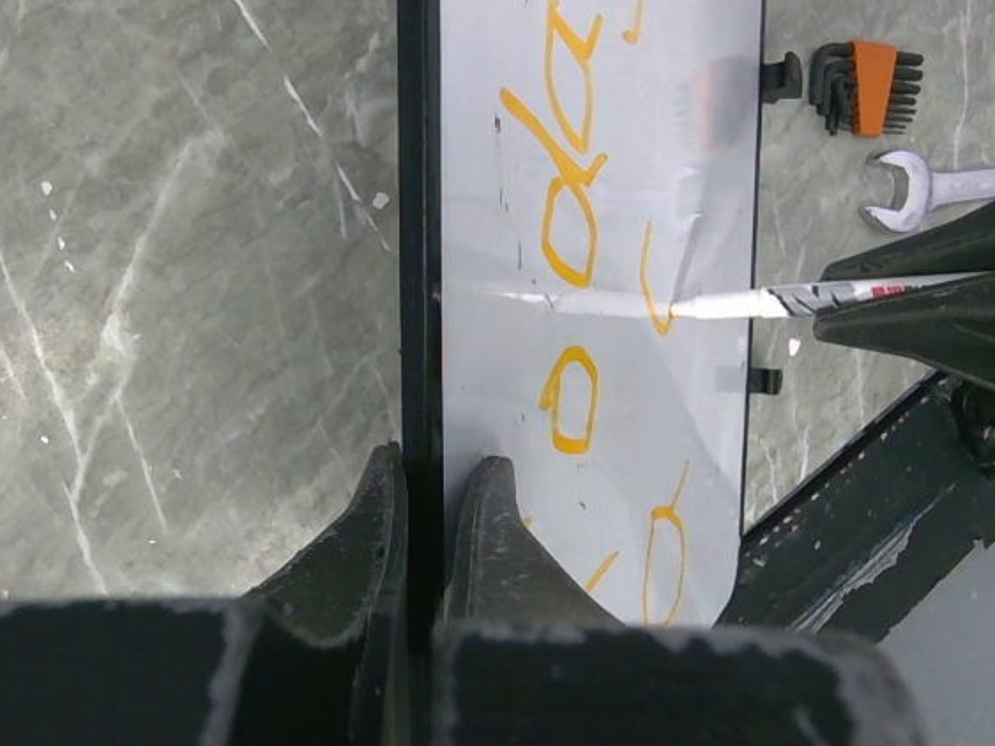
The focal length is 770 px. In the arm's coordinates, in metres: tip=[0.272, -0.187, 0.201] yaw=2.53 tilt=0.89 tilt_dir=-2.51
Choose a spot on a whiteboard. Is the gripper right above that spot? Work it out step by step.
Whiteboard: pixel (601, 41)
Where the gripper would land: (304, 396)
Error right in the picture: about 0.045 m
Error up in the picture: about 0.098 m
Picture right, in the arm's axes = (cos(yaw), sin(yaw)) = (cos(2.53), sin(2.53)) = (-0.819, 0.574)
Picture up, in the arm's axes = (-sin(yaw), cos(yaw)) = (-0.574, -0.819)
Move = error right * picture right + error up * picture up = 0.045 * (-0.819, 0.574) + 0.098 * (-0.574, -0.819) = (-0.093, -0.054) m
Goal = tip + move = (0.272, -0.187) + (-0.093, -0.054) = (0.179, -0.241) m
Distance to move = sqrt((-0.093)^2 + (-0.054)^2) = 0.108 m
Lined up (within 0.02 m)? 0.108 >= 0.02, so no
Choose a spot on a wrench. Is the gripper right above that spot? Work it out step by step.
Wrench: pixel (928, 190)
Where the gripper would land: (304, 396)
Error right in the picture: about 0.357 m
Error up in the picture: about 0.116 m
Picture right, in the arm's axes = (cos(yaw), sin(yaw)) = (cos(2.53), sin(2.53)) = (-0.819, 0.574)
Picture up, in the arm's axes = (-sin(yaw), cos(yaw)) = (-0.574, -0.819)
Move = error right * picture right + error up * picture up = 0.357 * (-0.819, 0.574) + 0.116 * (-0.574, -0.819) = (-0.359, 0.110) m
Goal = tip + move = (0.272, -0.187) + (-0.359, 0.110) = (-0.087, -0.077) m
Distance to move = sqrt((-0.359)^2 + 0.110^2) = 0.375 m
Lined up (within 0.02 m)? 0.375 >= 0.02, so no
